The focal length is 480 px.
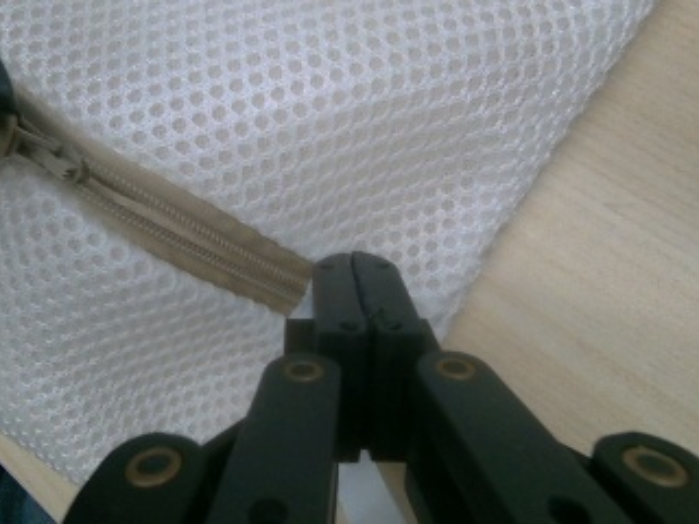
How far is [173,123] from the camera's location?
4.43 inches

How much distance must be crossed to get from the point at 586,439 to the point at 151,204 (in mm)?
113

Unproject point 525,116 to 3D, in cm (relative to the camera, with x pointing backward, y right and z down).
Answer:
(-11.4, 4.1, -3.4)

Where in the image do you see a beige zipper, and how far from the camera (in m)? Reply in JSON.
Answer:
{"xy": [171, 223], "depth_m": 0.113}

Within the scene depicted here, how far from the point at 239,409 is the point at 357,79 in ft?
0.263

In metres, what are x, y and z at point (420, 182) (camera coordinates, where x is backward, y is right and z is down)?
(-0.116, 0.017, -0.019)

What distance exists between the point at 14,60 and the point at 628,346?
162 millimetres

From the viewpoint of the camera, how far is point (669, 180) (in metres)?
0.109

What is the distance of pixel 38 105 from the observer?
0.113 m

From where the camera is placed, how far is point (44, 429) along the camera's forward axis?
118mm

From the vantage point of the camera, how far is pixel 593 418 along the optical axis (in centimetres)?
10.7

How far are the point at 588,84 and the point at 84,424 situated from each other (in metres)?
0.147

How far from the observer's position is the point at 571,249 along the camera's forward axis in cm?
11.0

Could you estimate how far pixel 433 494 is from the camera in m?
0.065

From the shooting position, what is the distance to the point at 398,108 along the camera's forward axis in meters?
0.112

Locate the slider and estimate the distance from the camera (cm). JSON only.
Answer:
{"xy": [68, 169], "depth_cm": 11.2}
